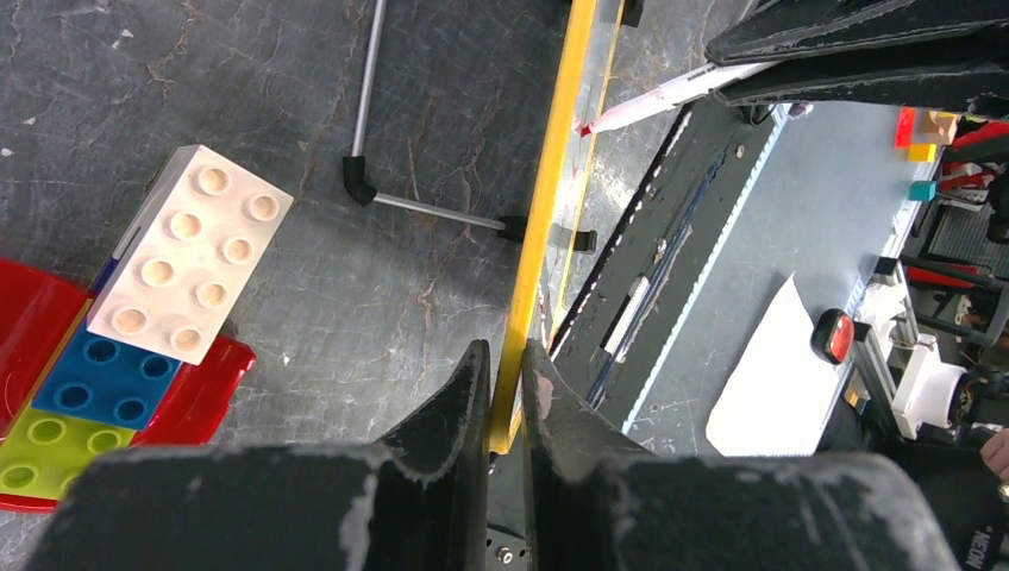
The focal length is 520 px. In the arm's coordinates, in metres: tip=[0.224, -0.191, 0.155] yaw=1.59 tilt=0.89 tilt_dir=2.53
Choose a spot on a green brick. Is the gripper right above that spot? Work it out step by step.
Green brick: pixel (54, 443)
Going straight down, the gripper lands at: (338, 276)
Gap right in the image ~ -0.114 m
Gap up in the image ~ -0.035 m
Image right, in the arm's axes = (cos(yaw), sin(yaw)) = (cos(1.59), sin(1.59)) = (-0.019, 1.000)
Image up, in the arm's axes = (-sin(yaw), cos(yaw)) = (-1.000, -0.019)
Move = gap right * image right + gap up * image up = -0.114 * (-0.019, 1.000) + (-0.035) * (-1.000, -0.019) = (0.037, -0.113) m
New position = tip + move = (0.224, -0.191) + (0.037, -0.113) = (0.261, -0.304) m
Length of the move = sqrt(0.037**2 + (-0.113)**2) = 0.119 m
Lined up (within 0.02 m)? 0.119 >= 0.02, so no
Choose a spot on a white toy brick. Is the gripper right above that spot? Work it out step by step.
White toy brick: pixel (205, 225)
Going straight down, the gripper lands at: (338, 276)
Gap right in the image ~ -0.065 m
Gap up in the image ~ 0.035 m
Image right, in the arm's axes = (cos(yaw), sin(yaw)) = (cos(1.59), sin(1.59)) = (-0.019, 1.000)
Image up, in the arm's axes = (-sin(yaw), cos(yaw)) = (-1.000, -0.019)
Move = gap right * image right + gap up * image up = -0.065 * (-0.019, 1.000) + 0.035 * (-1.000, -0.019) = (-0.034, -0.066) m
New position = tip + move = (0.224, -0.191) + (-0.034, -0.066) = (0.190, -0.257) m
Length of the move = sqrt((-0.034)**2 + (-0.066)**2) = 0.074 m
Lined up (within 0.02 m)? 0.074 >= 0.02, so no
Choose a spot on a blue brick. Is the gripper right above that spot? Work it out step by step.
Blue brick: pixel (106, 383)
Going straight down, the gripper lands at: (338, 276)
Gap right in the image ~ -0.097 m
Gap up in the image ~ -0.015 m
Image right, in the arm's axes = (cos(yaw), sin(yaw)) = (cos(1.59), sin(1.59)) = (-0.019, 1.000)
Image up, in the arm's axes = (-sin(yaw), cos(yaw)) = (-1.000, -0.019)
Move = gap right * image right + gap up * image up = -0.097 * (-0.019, 1.000) + (-0.015) * (-1.000, -0.019) = (0.017, -0.097) m
New position = tip + move = (0.224, -0.191) + (0.017, -0.097) = (0.241, -0.288) m
Length of the move = sqrt(0.017**2 + (-0.097)**2) = 0.098 m
Lined up (within 0.02 m)? 0.098 >= 0.02, so no
